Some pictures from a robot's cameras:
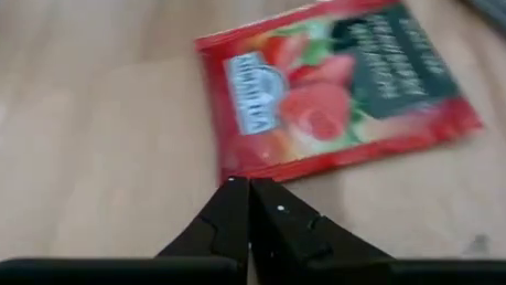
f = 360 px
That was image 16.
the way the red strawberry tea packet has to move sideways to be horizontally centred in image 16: left.
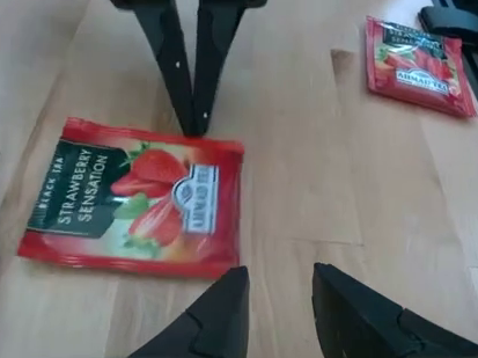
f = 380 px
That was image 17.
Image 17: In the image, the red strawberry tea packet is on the left.
